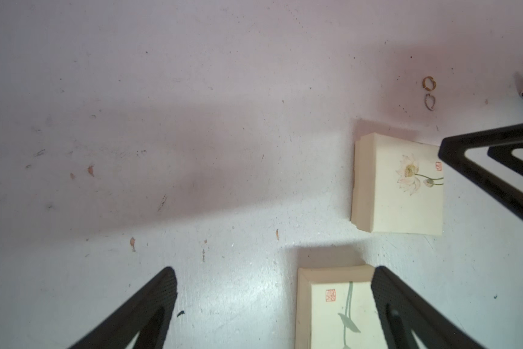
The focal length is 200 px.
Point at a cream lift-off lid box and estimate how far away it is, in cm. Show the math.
Position in the image: (397, 186)
Edges: (396, 233), (401, 139)
Span in the image = √((401 − 396)² + (233 − 139)²) = 94 px
Physical span ≈ 8.5 cm
Distance from the camera = focal length × physical span / span in the image = 200 × 8.5 / 94 = 18.1 cm
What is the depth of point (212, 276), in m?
0.18
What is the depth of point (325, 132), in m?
0.22
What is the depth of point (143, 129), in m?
0.17
